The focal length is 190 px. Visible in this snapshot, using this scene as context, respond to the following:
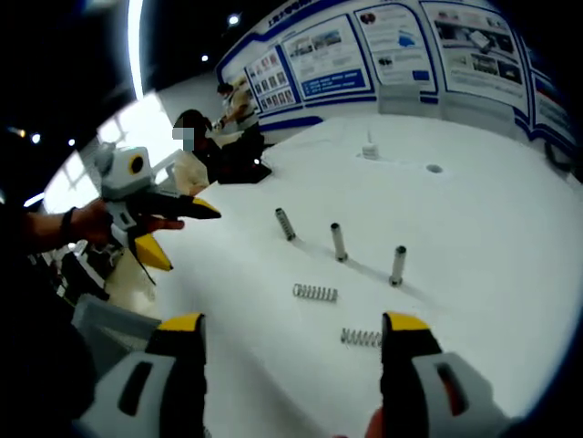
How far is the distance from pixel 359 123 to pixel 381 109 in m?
1.103

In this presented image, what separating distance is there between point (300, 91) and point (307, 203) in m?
2.744

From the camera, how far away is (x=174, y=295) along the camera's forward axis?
11.34 inches

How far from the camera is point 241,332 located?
0.671 feet

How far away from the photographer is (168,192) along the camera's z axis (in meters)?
0.231

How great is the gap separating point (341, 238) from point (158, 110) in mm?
4652

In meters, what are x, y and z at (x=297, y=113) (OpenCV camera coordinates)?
(0.045, -1.797, 2.680)

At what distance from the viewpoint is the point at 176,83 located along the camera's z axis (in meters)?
2.759

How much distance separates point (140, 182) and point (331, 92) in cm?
256.0

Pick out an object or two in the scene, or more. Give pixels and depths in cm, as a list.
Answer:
- fitted spring (286, 224): 29.1 cm

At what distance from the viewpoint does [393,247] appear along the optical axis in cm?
23.1

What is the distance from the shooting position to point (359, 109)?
1.932 m

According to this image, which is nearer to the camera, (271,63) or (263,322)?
(263,322)

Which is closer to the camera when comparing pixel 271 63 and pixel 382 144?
pixel 382 144

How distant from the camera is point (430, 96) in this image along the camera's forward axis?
1.178 m

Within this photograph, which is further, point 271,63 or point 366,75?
point 271,63

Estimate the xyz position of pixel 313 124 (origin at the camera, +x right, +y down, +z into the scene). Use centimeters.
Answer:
(29.3, -154.8, 261.5)

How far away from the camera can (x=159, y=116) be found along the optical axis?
284.2 centimetres
